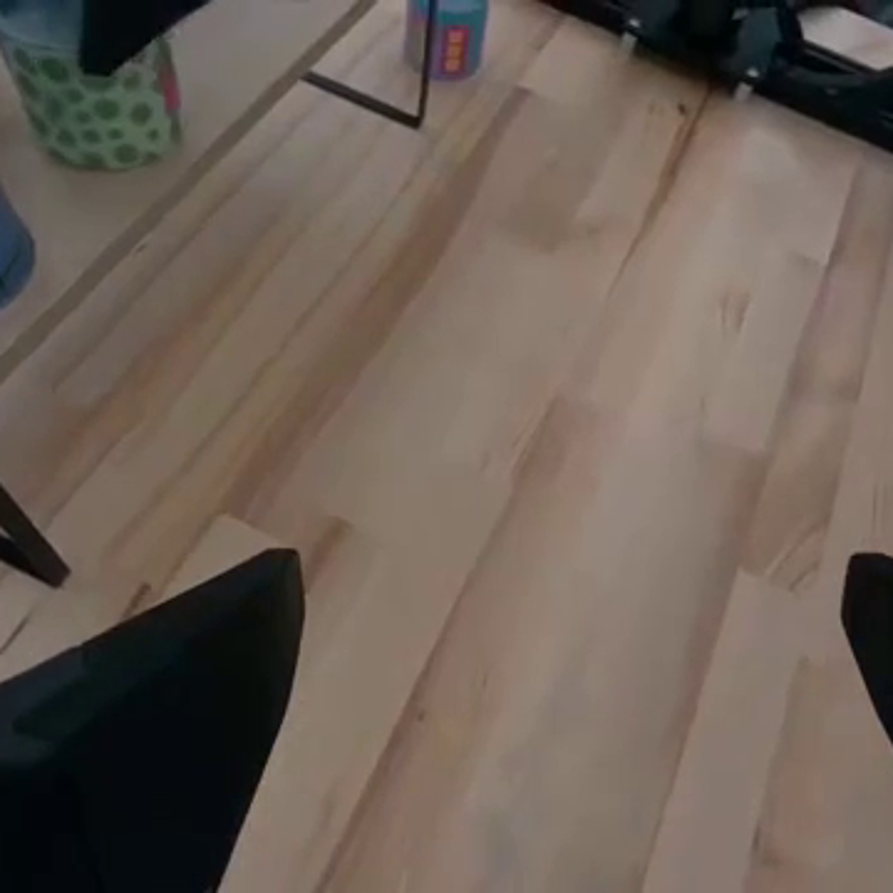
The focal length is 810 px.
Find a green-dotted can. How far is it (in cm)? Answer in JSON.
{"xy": [102, 120], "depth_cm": 31.9}
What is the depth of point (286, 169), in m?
0.559
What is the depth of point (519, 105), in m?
0.633
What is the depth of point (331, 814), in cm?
37.5
